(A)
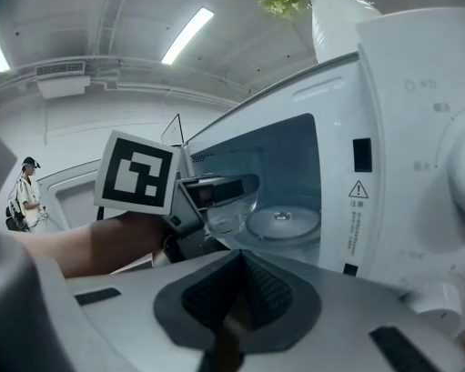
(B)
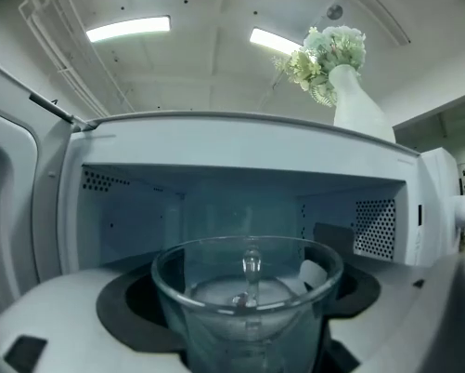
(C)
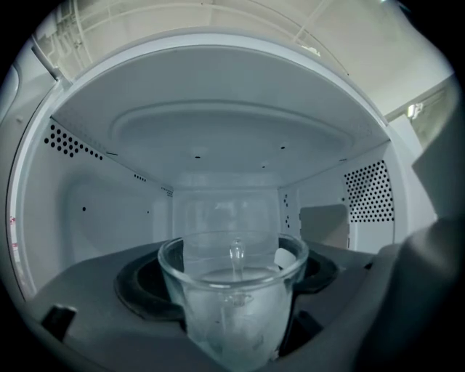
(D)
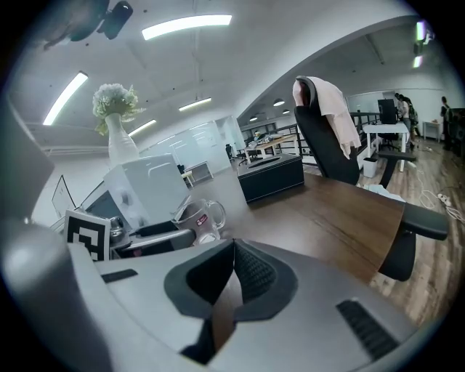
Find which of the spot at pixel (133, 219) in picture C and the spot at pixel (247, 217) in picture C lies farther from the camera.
the spot at pixel (247, 217) in picture C
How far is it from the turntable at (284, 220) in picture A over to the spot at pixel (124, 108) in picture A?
about 3.6 meters
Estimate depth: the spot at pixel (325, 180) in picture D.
about 0.3 meters
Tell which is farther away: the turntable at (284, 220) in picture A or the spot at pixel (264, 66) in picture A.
the spot at pixel (264, 66) in picture A
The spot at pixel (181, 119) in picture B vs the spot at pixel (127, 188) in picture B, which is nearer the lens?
the spot at pixel (181, 119) in picture B
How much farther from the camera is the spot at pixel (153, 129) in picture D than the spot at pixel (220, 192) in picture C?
3.6 meters
